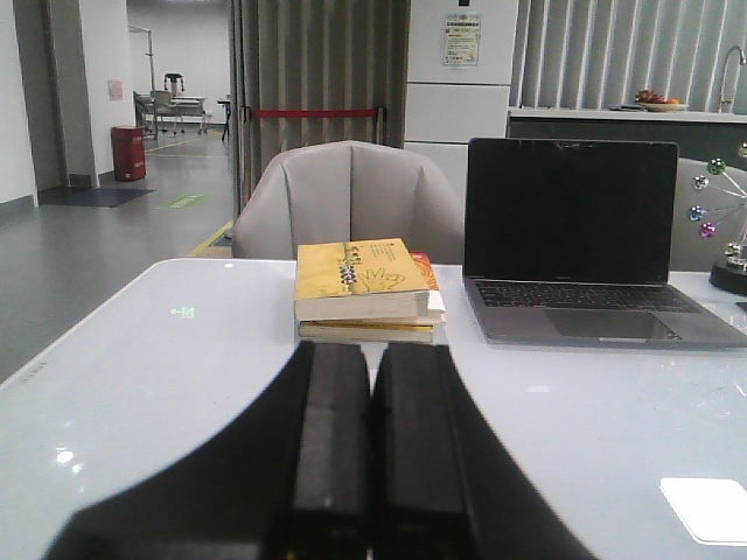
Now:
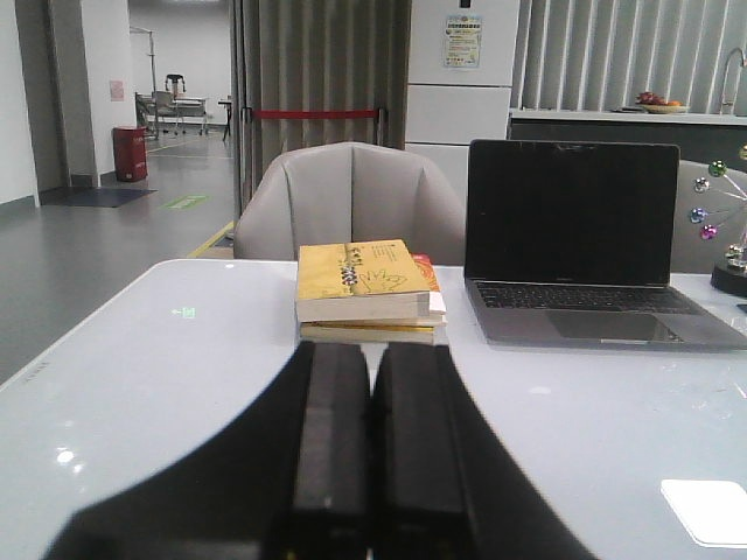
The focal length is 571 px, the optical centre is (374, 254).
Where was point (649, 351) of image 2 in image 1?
[648, 350]
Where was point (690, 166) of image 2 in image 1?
[689, 164]
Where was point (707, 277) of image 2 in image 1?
[706, 275]
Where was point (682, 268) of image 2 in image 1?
[681, 267]
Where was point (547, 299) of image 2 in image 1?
[547, 297]
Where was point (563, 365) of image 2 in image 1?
[562, 364]
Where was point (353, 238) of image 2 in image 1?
[351, 237]
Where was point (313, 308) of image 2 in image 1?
[312, 307]
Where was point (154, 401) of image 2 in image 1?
[153, 401]
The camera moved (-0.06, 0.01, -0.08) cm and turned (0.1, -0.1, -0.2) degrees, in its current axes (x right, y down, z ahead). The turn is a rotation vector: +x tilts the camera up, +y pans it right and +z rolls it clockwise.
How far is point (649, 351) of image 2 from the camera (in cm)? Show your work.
In image 1: (648, 350)
Lens distortion: small
With the camera's turn undone = (648, 350) rotated by (-0.1, 0.1, 0.2) degrees = (649, 352)
Parallax in y = 352 - 351 = 1 px, too small to triangulate
Depth by eye ≈ 64.8 cm
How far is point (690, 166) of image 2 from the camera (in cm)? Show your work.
In image 1: (689, 164)
Lens distortion: small
With the camera's turn undone = (689, 164) rotated by (-0.1, 0.1, 0.2) degrees = (691, 166)
Parallax in x = 691 - 690 = 1 px, too small to triangulate
Depth by eye ≈ 119.4 cm
